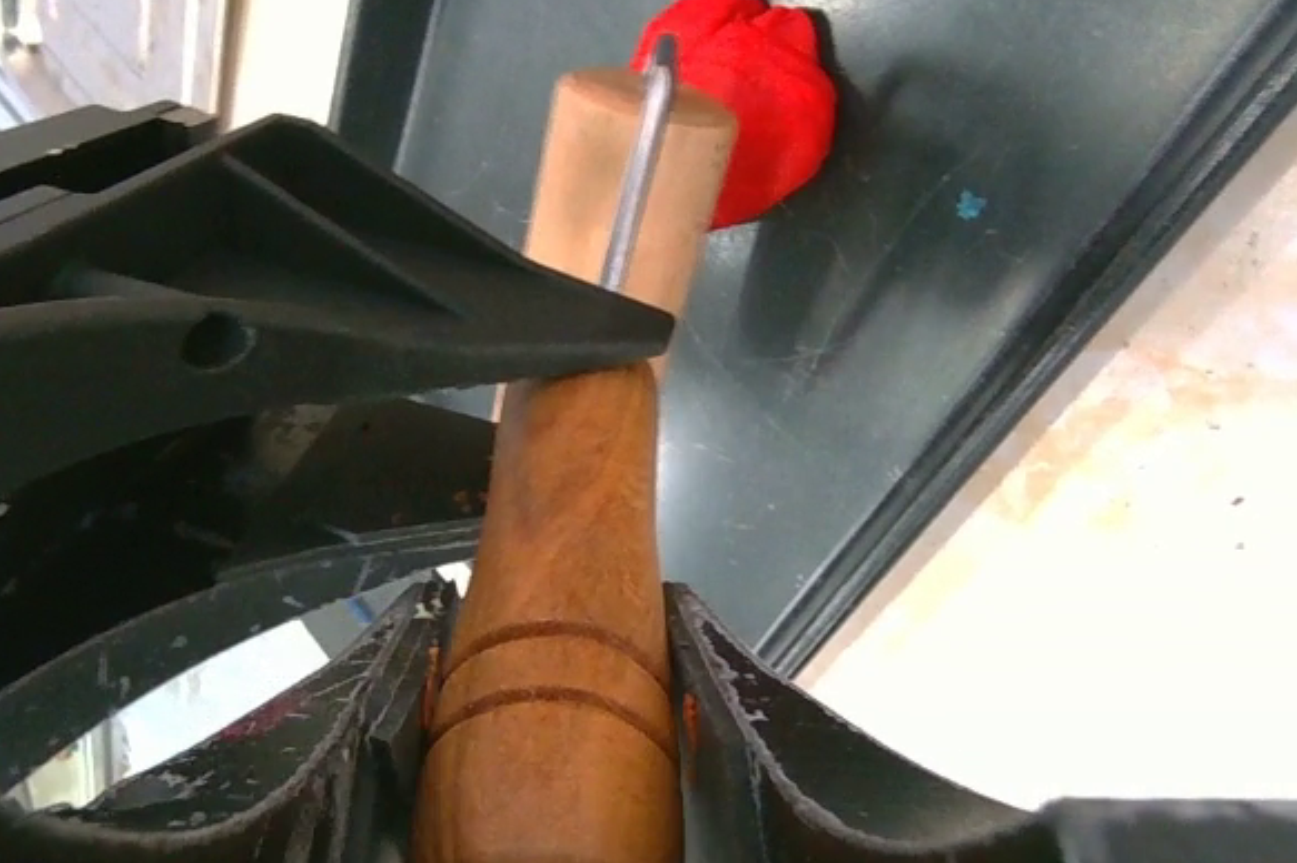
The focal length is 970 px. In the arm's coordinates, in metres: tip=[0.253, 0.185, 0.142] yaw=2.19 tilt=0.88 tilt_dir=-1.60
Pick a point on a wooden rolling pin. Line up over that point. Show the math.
Wooden rolling pin: pixel (557, 532)
Going straight down, the gripper lands at: (927, 412)
Offset right in the image ≈ 0.008 m (as if seen from straight overhead; perspective puts the point's pixel left of the landing spot)
Offset up in the image ≈ 0.018 m (as if seen from straight overhead; perspective puts the point's pixel below the landing spot)
Image right, in the arm's axes = (cos(yaw), sin(yaw)) = (cos(2.19), sin(2.19)) = (-0.580, 0.814)
Image up, in the arm's axes = (-sin(yaw), cos(yaw)) = (-0.814, -0.580)
Move = offset right * image right + offset up * image up = 0.008 * (-0.580, 0.814) + 0.018 * (-0.814, -0.580) = (-0.019, -0.004) m
New position = tip + move = (0.253, 0.185) + (-0.019, -0.004) = (0.234, 0.181) m
Distance to move = sqrt((-0.019)^2 + (-0.004)^2) = 0.019 m
Already lined up (within 0.02 m)? 0.019 < 0.02, so yes
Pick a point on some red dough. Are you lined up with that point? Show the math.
Red dough: pixel (737, 67)
Going straight down, the gripper lands at: (927, 412)
Offset right in the image ≈ -0.051 m
Offset up in the image ≈ 0.079 m
Image right, in the arm's axes = (cos(yaw), sin(yaw)) = (cos(2.19), sin(2.19)) = (-0.580, 0.814)
Image up, in the arm's axes = (-sin(yaw), cos(yaw)) = (-0.814, -0.580)
Move = offset right * image right + offset up * image up = -0.051 * (-0.580, 0.814) + 0.079 * (-0.814, -0.580) = (-0.035, -0.087) m
New position = tip + move = (0.253, 0.185) + (-0.035, -0.087) = (0.218, 0.098) m
Distance to move = sqrt((-0.035)^2 + (-0.087)^2) = 0.094 m
Lined up (within 0.02 m)? 0.094 >= 0.02, so no
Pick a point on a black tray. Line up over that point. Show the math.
Black tray: pixel (968, 221)
Going straight down, the gripper lands at: (927, 412)
Offset right in the image ≈ 0.004 m
Offset up in the image ≈ 0.047 m
Image right, in the arm's axes = (cos(yaw), sin(yaw)) = (cos(2.19), sin(2.19)) = (-0.580, 0.814)
Image up, in the arm's axes = (-sin(yaw), cos(yaw)) = (-0.814, -0.580)
Move = offset right * image right + offset up * image up = 0.004 * (-0.580, 0.814) + 0.047 * (-0.814, -0.580) = (-0.041, -0.024) m
New position = tip + move = (0.253, 0.185) + (-0.041, -0.024) = (0.212, 0.161) m
Distance to move = sqrt((-0.041)^2 + (-0.024)^2) = 0.048 m
Already lined up (within 0.02 m)? 0.048 >= 0.02, so no
